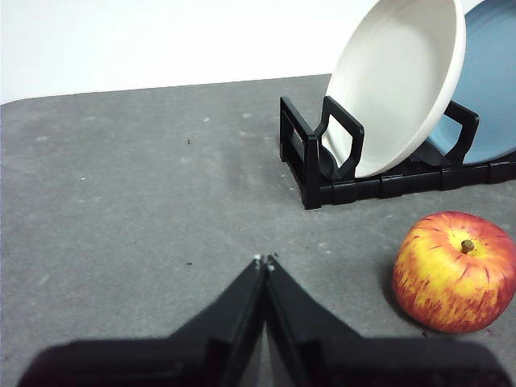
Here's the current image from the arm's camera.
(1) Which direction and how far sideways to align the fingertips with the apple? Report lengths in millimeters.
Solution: right 109 millimetres
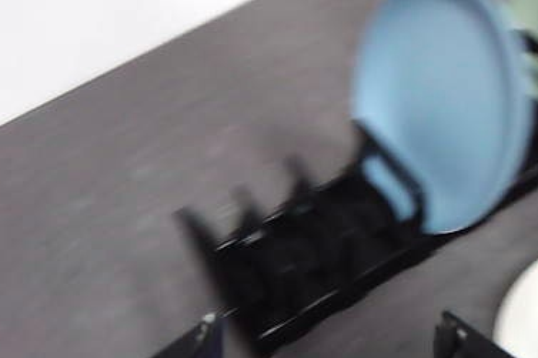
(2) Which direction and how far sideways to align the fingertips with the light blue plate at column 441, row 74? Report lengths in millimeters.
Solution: right 90 millimetres
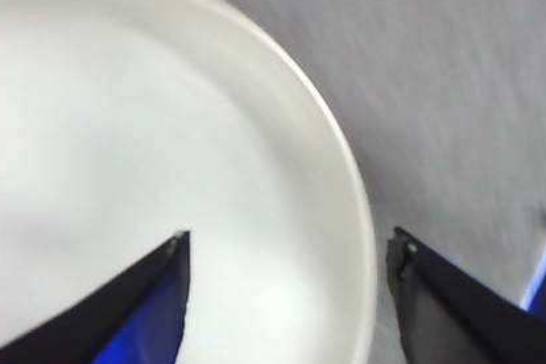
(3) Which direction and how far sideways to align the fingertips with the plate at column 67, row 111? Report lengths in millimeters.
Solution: left 86 millimetres
